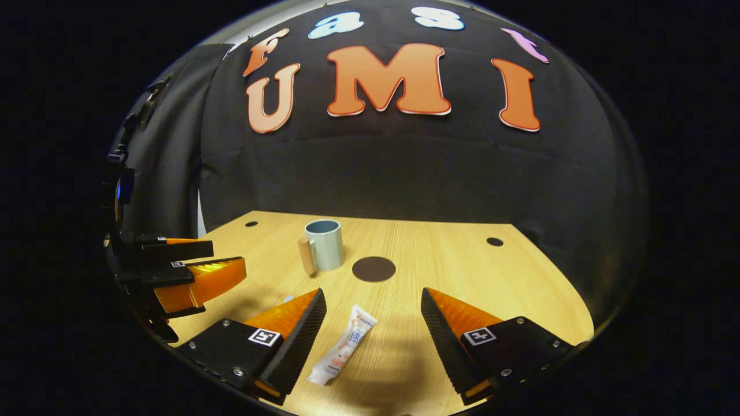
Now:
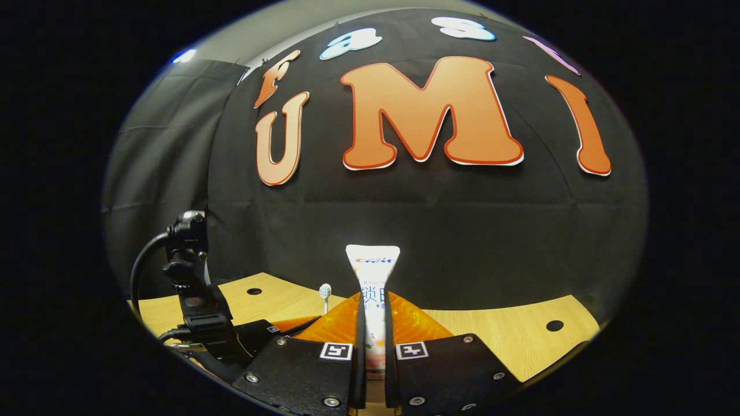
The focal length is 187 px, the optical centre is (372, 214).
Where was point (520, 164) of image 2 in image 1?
[448, 114]
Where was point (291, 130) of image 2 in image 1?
[284, 91]
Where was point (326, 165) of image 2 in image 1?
[313, 113]
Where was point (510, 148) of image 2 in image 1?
[441, 104]
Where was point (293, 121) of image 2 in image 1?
[286, 84]
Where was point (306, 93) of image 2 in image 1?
[297, 65]
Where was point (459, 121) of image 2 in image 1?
[408, 87]
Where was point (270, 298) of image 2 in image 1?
[265, 226]
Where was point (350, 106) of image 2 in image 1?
[333, 75]
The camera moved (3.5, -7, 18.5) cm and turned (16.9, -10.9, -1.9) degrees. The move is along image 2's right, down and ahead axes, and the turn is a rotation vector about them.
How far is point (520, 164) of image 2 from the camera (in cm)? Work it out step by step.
Same point in image 1: (448, 114)
Lens distortion: too large to triangulate
Depth ~ 23.2 cm
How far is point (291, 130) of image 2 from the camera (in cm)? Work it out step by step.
Same point in image 1: (284, 91)
Lens distortion: too large to triangulate
Depth ~ 43.3 cm
